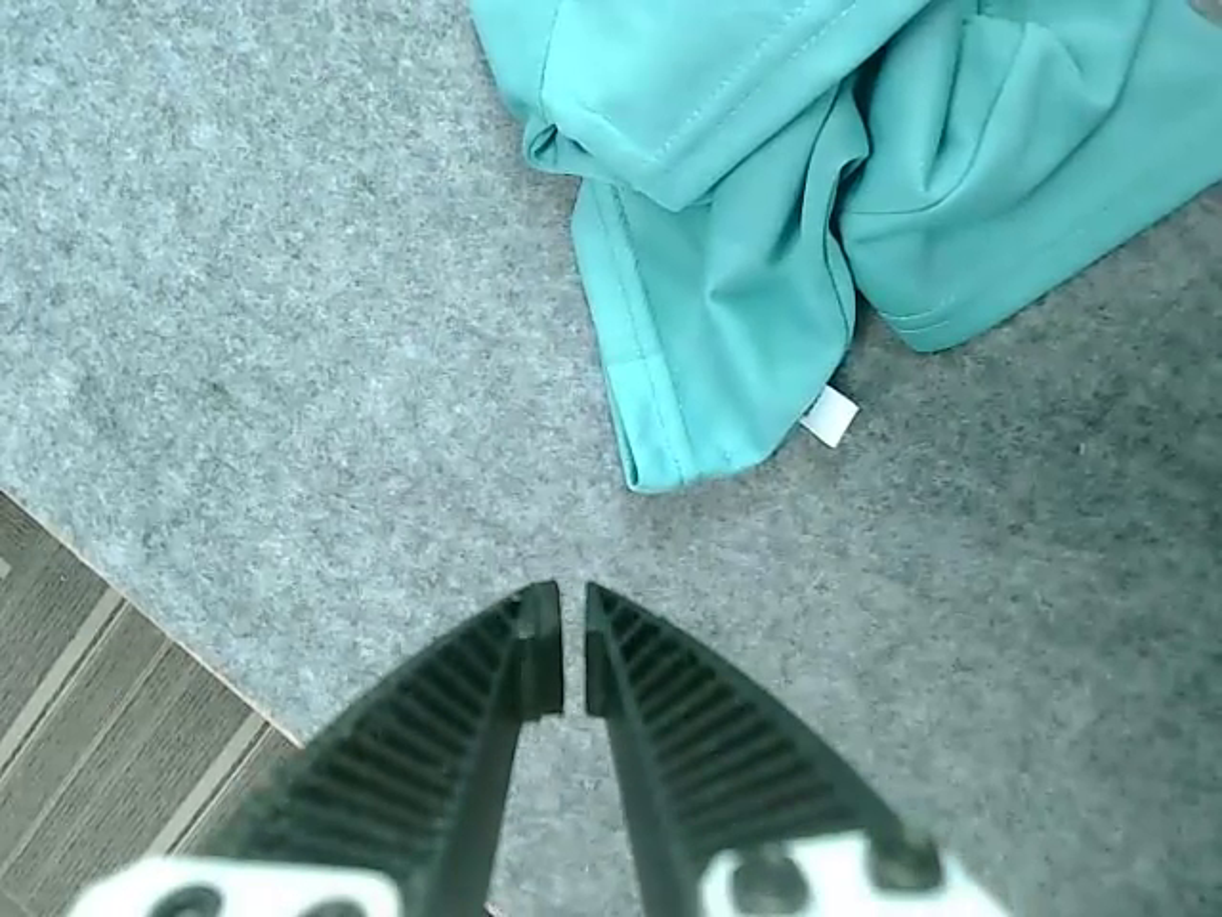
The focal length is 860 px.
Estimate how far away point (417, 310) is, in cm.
27.1
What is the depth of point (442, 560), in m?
0.278
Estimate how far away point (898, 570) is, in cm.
25.6
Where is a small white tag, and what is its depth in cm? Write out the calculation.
Position in the image: (833, 411)
Edges: (815, 436), (845, 397)
Span in the image = sqrt((845 - 815)^2 + (436 - 397)^2) = 49 px
True span: about 1.4 cm
Depth = focal length * true span / span in the image = 860 * 1.4 / 49 = 24.6 cm
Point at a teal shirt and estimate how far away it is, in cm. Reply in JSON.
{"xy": [774, 167], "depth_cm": 21.4}
